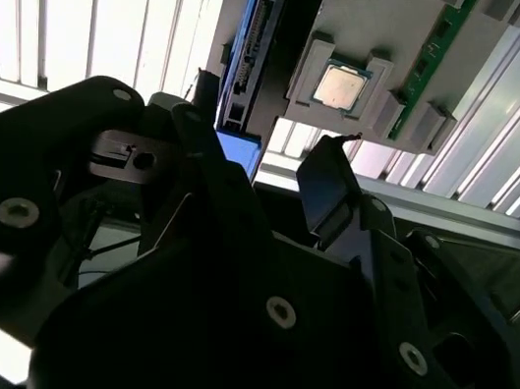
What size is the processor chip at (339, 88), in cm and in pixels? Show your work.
Physical span ≈ 3.2 cm
Endpoints: (331, 106), (349, 69)
Span in pixels = √((349 - 331)² + (106 - 69)²) = 41 px
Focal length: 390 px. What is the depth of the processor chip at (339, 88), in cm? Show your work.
Depth = focal length · physical span / span in pixels = 390 · 3.2 / 41 = 30.4 cm
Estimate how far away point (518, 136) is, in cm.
33.8
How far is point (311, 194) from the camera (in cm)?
14.3
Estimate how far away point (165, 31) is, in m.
0.302
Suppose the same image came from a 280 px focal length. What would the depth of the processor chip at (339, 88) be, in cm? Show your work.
Depth = focal length · physical span / span in pixels = 280 · 3.2 / 41 = 21.9 cm
